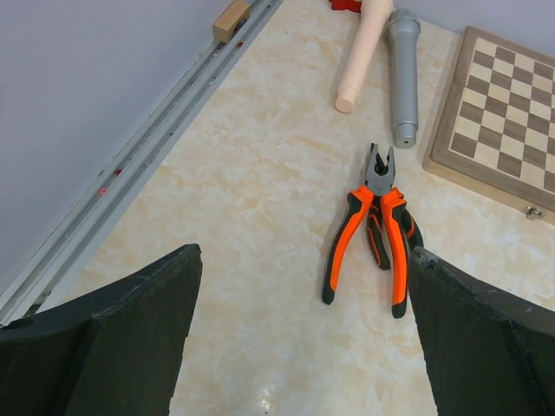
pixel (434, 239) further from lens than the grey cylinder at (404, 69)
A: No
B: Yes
A

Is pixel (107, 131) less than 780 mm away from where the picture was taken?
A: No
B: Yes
B

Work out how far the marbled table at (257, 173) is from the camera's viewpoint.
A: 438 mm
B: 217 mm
A

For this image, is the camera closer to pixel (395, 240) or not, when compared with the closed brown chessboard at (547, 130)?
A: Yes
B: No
A

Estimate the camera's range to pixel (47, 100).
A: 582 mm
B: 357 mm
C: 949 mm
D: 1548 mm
B

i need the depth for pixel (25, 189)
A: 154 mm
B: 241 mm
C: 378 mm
C

